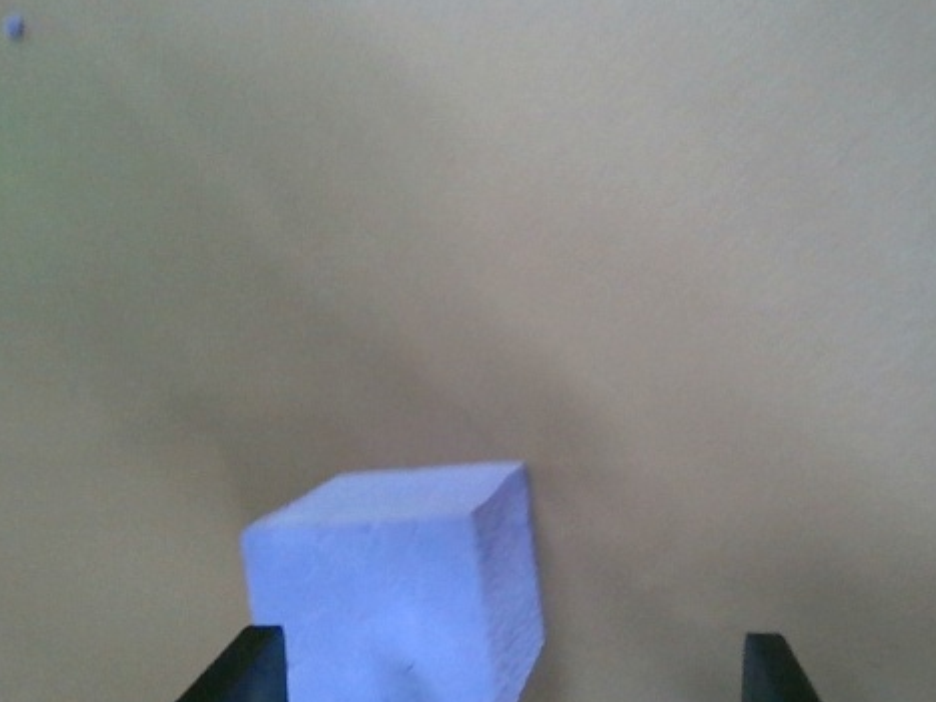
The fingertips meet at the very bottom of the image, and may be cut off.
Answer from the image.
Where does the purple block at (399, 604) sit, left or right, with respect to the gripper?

Left

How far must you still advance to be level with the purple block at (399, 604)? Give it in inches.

Approximately 1 in

